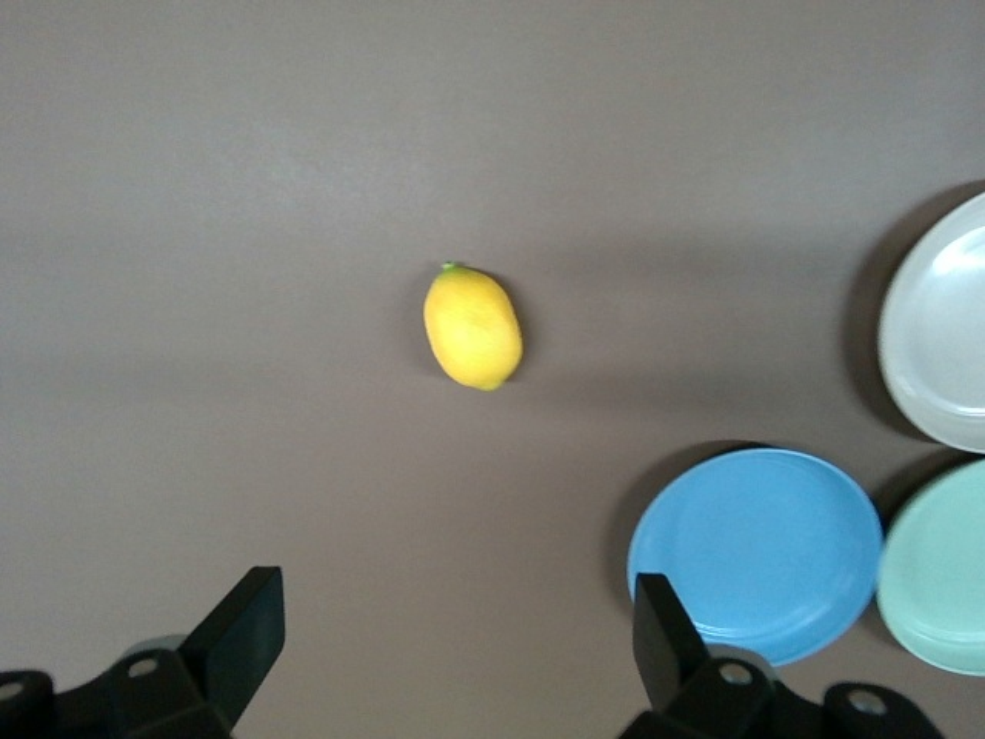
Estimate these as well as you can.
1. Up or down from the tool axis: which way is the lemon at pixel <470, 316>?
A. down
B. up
B
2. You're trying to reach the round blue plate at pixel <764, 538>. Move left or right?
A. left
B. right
B
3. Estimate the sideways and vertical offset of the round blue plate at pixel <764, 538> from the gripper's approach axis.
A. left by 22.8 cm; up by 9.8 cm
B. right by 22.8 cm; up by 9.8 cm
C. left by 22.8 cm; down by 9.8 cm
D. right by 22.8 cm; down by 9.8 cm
D
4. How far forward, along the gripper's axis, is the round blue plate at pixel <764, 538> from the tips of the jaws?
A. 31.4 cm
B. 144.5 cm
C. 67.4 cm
A
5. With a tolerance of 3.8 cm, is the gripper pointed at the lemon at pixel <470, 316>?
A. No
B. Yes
A
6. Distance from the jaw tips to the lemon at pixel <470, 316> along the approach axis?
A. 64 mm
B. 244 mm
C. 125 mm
B
